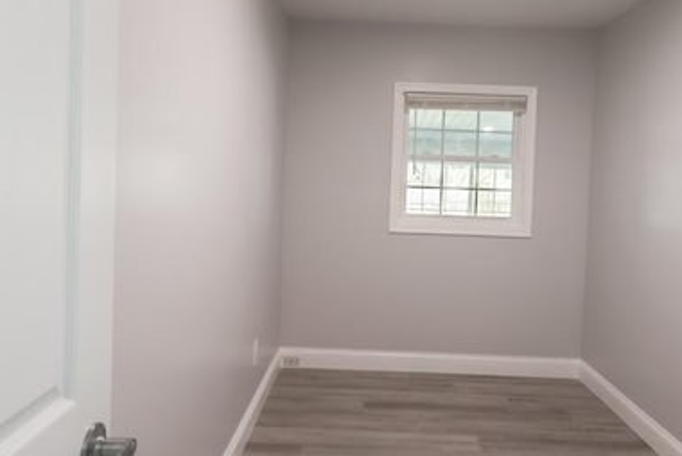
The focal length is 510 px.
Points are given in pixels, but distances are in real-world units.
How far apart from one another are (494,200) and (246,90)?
6.68ft

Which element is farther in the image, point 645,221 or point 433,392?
point 433,392

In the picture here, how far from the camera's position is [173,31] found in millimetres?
1433

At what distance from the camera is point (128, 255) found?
1.23 meters

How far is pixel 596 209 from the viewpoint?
3.33m

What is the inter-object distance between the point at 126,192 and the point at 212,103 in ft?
2.41

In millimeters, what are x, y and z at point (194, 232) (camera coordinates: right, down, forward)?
(-480, 10, 1710)

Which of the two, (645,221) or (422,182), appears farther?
(422,182)

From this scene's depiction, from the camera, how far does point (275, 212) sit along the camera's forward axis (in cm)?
326

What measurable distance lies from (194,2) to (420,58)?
2.12 meters

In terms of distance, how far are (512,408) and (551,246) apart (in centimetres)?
110

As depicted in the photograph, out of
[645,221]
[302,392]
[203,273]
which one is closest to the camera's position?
[203,273]

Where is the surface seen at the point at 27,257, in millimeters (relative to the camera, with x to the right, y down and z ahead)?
(-366, 33, 614)

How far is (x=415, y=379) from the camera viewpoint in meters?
3.48

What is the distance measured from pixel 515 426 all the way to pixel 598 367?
2.72ft

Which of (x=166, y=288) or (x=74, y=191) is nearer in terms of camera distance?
(x=74, y=191)

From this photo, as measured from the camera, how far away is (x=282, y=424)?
2.82 meters

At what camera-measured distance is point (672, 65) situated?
2.50 meters

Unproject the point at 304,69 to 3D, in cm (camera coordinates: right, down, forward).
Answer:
(-25, -109, 344)

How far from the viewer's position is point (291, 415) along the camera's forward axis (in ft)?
9.62

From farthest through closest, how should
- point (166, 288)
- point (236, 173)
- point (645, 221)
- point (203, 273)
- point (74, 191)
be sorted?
point (645, 221)
point (236, 173)
point (203, 273)
point (166, 288)
point (74, 191)

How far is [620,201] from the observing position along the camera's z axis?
3034 mm

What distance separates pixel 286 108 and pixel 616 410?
2758mm
